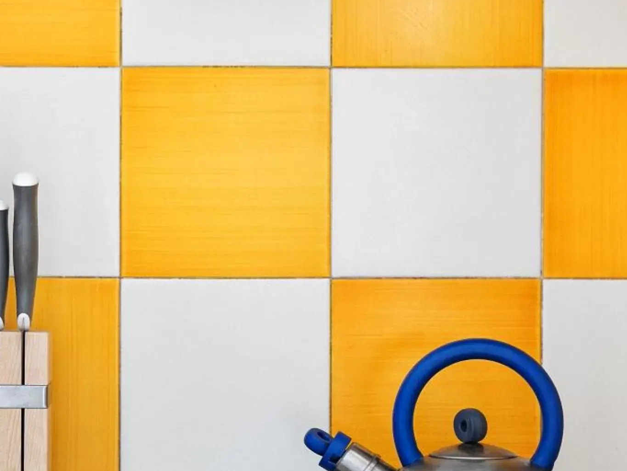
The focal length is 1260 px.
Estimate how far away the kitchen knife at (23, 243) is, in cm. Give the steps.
Opposite edges: (25, 172), (25, 331)
True size across the view ≈ 17.6 cm
Apparent size = 331 − 172 = 159 px
Distance = focal length × true size ÷ apparent size = 1260 × 17.6 ÷ 159 = 139.5 cm
